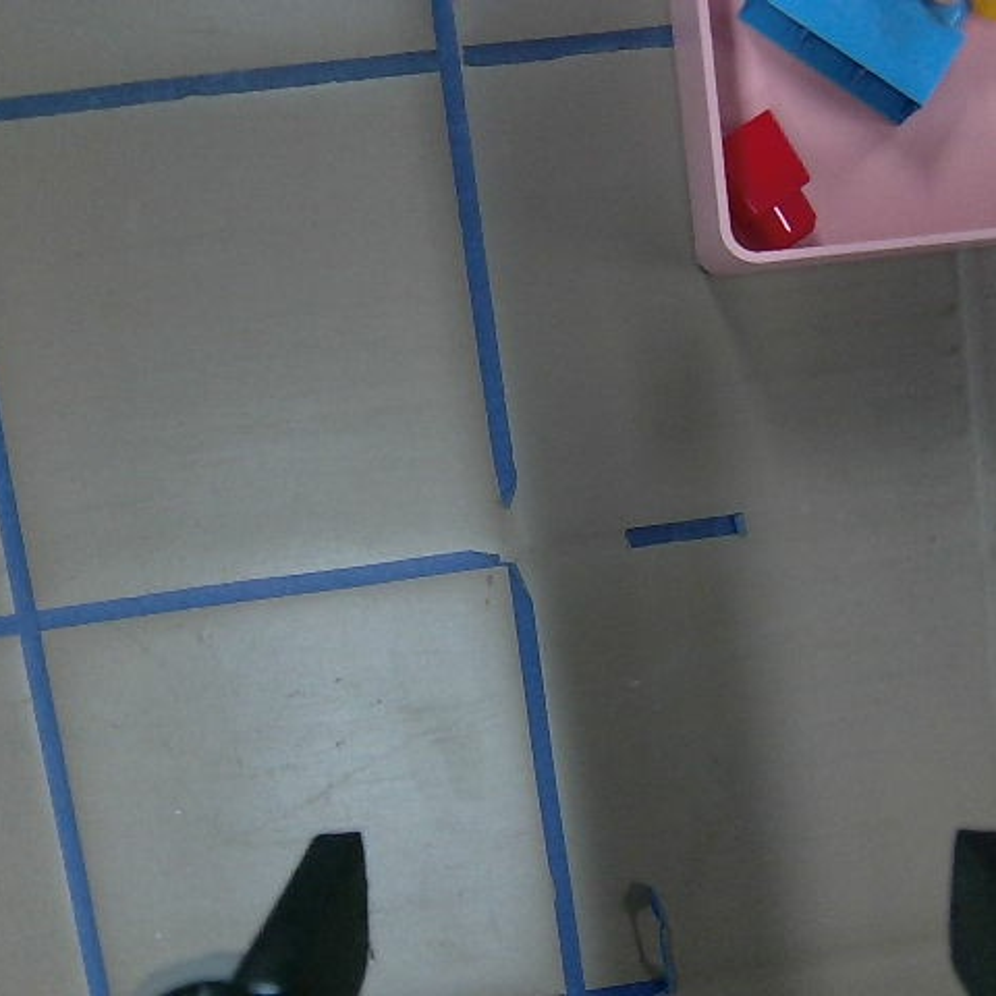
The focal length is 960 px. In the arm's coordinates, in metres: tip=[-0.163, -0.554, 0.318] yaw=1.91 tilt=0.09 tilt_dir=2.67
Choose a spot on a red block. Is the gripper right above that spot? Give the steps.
Red block: at (770, 185)
Going straight down, the gripper lands at: (577, 585)
Gap right in the image ≈ 0.091 m
Gap up in the image ≈ 0.188 m
Image right, in the arm's axes = (cos(yaw), sin(yaw)) = (cos(1.91), sin(1.91)) = (-0.333, 0.943)
Image up, in the arm's axes = (-sin(yaw), cos(yaw)) = (-0.943, -0.333)
Move = gap right × image right + gap up × image up = 0.091 × (-0.333, 0.943) + 0.188 × (-0.943, -0.333) = (-0.208, 0.023) m
Target = tip + move = (-0.163, -0.554) + (-0.208, 0.023) = (-0.371, -0.531) m
Distance to move = √((-0.208)² + 0.023²) = 0.209 m
Lined up (within 0.02 m)? 0.209 ≥ 0.02, so no
